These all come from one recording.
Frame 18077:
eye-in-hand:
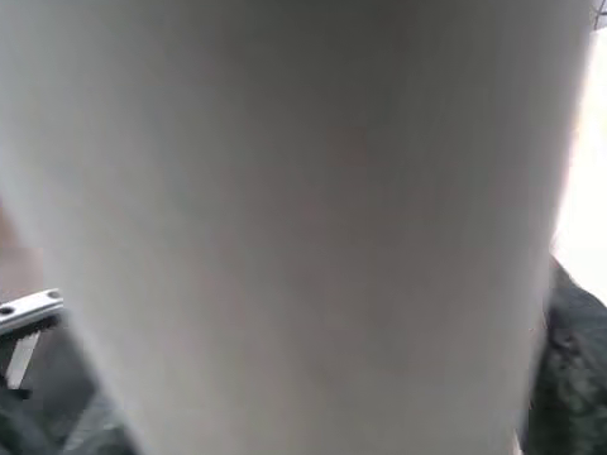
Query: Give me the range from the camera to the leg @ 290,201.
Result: 4.2 centimetres
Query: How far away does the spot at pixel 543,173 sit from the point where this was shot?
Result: 4.5 centimetres
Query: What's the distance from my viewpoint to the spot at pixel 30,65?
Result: 3.8 centimetres
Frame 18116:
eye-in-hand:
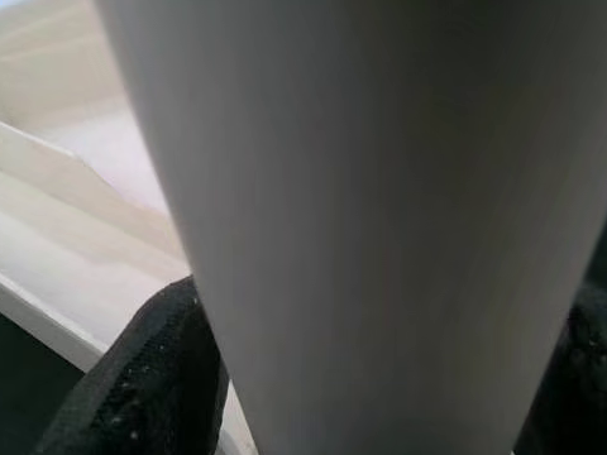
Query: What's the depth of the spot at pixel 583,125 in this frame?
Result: 4.2 centimetres
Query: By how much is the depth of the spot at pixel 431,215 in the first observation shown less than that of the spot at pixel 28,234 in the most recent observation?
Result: 16.2 centimetres
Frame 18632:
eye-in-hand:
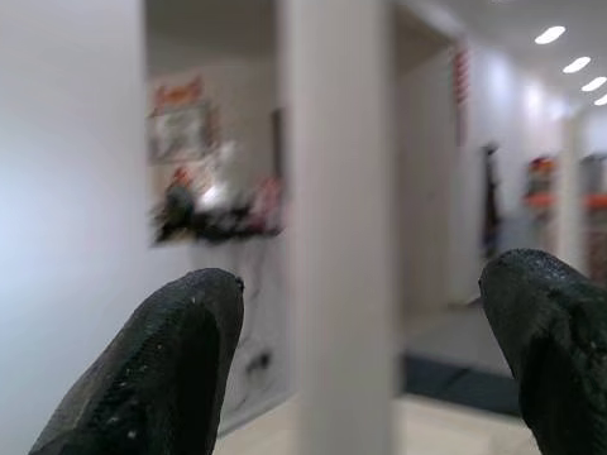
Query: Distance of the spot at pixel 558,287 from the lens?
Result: 7.2 centimetres
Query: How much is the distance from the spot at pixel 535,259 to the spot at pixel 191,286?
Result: 5.8 centimetres
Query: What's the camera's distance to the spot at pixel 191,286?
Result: 8.5 centimetres
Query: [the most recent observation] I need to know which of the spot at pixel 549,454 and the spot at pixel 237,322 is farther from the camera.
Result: the spot at pixel 237,322
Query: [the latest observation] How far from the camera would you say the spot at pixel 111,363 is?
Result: 6.6 centimetres
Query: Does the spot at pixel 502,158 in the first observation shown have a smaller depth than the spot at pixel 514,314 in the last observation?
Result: yep
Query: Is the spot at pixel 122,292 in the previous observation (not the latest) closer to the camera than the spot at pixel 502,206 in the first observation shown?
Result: nope
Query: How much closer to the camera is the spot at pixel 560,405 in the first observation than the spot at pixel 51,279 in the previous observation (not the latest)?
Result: 12.3 centimetres
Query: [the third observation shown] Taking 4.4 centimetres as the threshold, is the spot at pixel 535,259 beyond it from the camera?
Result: yep
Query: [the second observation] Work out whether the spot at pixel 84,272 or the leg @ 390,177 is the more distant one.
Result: the spot at pixel 84,272
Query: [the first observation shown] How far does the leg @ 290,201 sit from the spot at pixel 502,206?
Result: 1.9 centimetres
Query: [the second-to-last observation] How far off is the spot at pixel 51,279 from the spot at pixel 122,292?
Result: 2.6 centimetres
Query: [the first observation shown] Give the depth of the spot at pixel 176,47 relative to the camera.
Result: 3.6 centimetres
